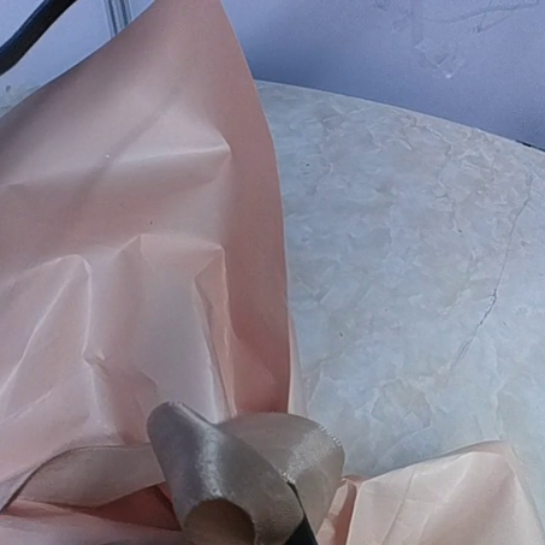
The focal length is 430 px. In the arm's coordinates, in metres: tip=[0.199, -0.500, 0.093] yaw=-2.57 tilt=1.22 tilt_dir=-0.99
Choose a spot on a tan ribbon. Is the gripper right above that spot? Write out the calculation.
Tan ribbon: at (226, 472)
Where the gripper would land: (263, 499)
Error right in the picture ≈ -0.006 m
Error up in the picture ≈ -0.001 m
Picture right, in the arm's axes = (cos(yaw), sin(yaw)) = (cos(-2.57), sin(-2.57)) = (-0.841, -0.541)
Picture up, in the arm's axes = (-sin(yaw), cos(yaw)) = (0.541, -0.841)
Move = error right · picture right + error up · picture up = -0.006 · (-0.841, -0.541) + (-0.001) · (0.541, -0.841) = (0.005, 0.004) m
Goal = tip + move = (0.199, -0.500) + (0.005, 0.004) = (0.204, -0.496) m
Length of the move = √(0.005² + 0.004²) = 0.006 m
Lined up (within 0.02 m)? 0.006 < 0.02, so yes
